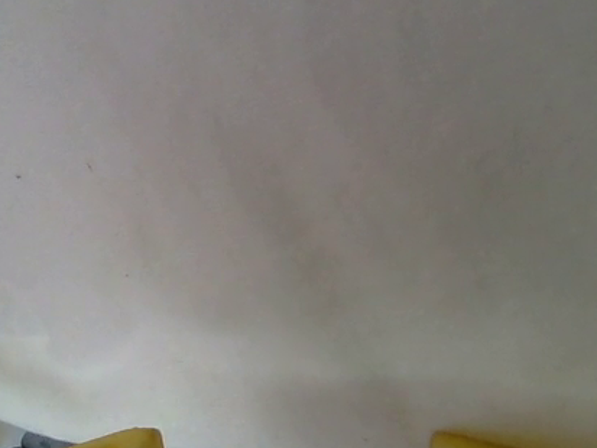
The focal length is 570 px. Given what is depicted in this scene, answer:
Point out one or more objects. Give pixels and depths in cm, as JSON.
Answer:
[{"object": "hem", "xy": [294, 447], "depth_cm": 12.4}]

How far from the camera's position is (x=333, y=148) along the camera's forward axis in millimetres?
67

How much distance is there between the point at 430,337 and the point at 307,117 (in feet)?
0.114

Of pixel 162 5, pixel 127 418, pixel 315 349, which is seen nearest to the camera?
pixel 162 5

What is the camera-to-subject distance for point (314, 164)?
0.070 m

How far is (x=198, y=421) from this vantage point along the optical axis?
0.139 m

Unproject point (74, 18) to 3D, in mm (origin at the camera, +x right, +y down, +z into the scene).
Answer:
(-31, -28, 78)

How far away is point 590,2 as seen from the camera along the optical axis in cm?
4.4

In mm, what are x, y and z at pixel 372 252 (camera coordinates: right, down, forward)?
(10, 4, 73)

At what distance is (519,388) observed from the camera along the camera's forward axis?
74mm

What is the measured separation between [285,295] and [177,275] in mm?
26

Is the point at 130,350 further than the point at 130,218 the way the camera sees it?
Yes

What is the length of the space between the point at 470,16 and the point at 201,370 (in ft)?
0.316

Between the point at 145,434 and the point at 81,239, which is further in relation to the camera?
the point at 81,239

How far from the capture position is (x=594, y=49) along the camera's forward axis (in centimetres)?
4.6

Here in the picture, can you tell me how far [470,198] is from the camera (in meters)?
0.061

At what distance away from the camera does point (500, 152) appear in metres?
0.056

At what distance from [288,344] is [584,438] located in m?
0.047
